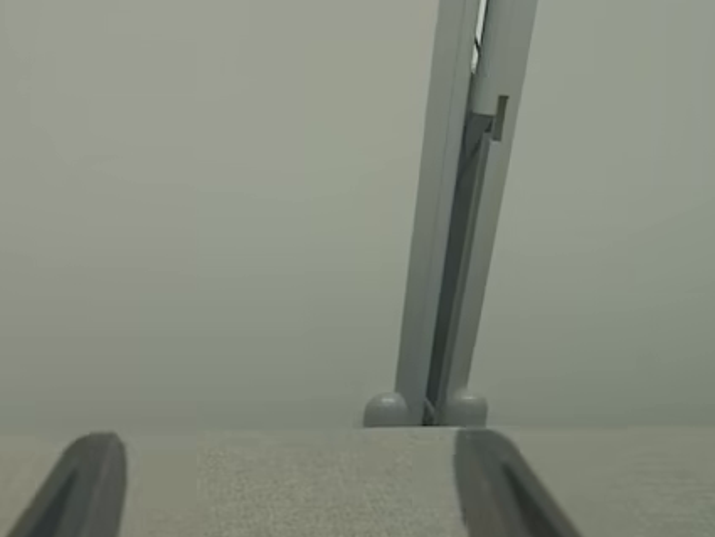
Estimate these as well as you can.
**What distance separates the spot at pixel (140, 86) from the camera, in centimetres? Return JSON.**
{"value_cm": 63.2}

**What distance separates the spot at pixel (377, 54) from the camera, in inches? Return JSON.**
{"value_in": 25.4}

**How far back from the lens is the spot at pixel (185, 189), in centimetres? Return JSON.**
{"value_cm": 66.1}

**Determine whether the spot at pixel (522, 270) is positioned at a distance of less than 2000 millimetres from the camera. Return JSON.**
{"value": true}

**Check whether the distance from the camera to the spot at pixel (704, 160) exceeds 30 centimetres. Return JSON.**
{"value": true}

